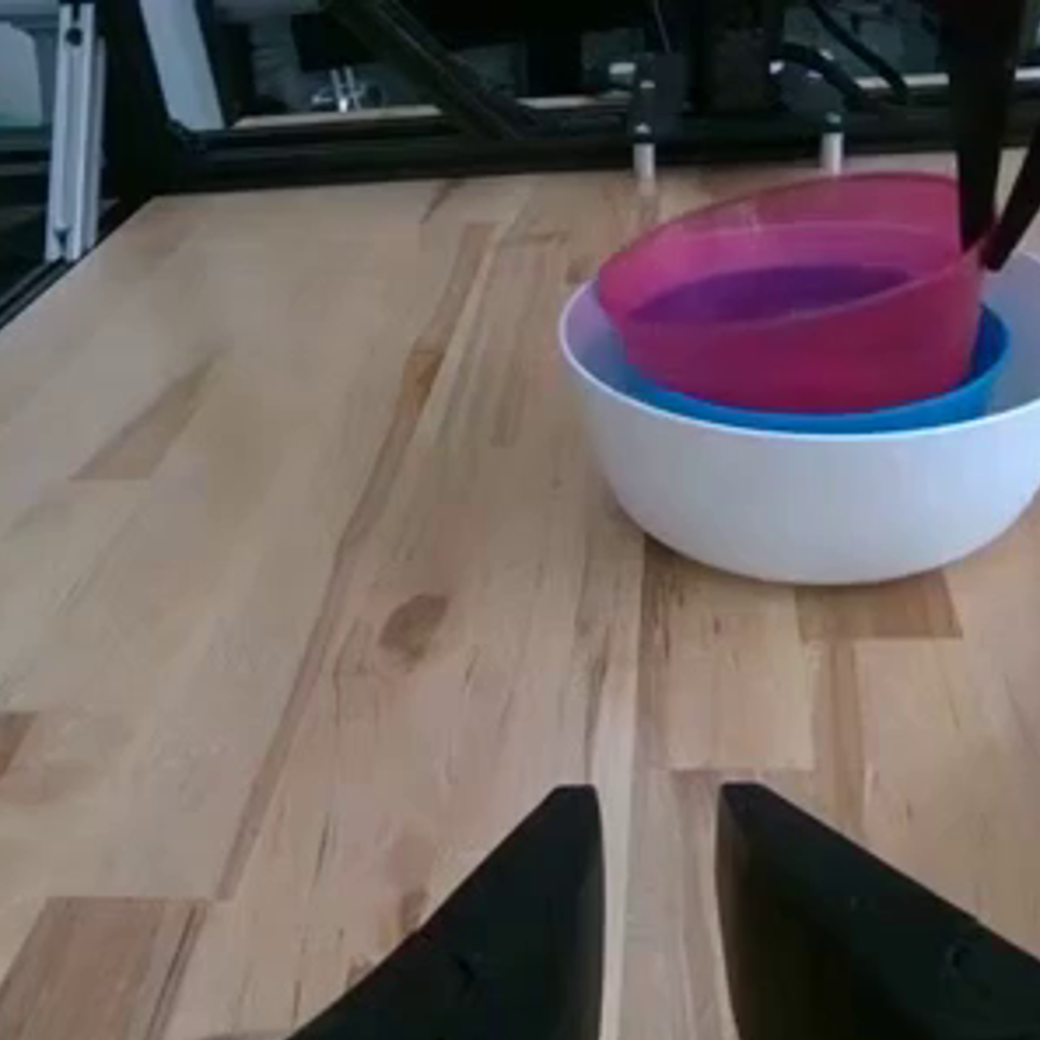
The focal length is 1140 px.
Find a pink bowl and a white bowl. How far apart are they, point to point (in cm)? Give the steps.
Pink bowl: at (796, 250), depth ≈ 39.3 cm
White bowl: at (779, 505), depth ≈ 30.5 cm
Gap in the image plane ≈ 10.2 cm
Depth gap = 39.3 − 30.5 = 8.8 cm
Distance = √(gap in the image plane² + depth gap²) = √(10.2² + 8.8²) = 13.5 cm
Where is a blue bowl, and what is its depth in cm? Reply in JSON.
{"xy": [936, 404], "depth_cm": 31.6}
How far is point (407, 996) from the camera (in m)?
0.066
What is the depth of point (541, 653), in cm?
32.4
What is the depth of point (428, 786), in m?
0.285
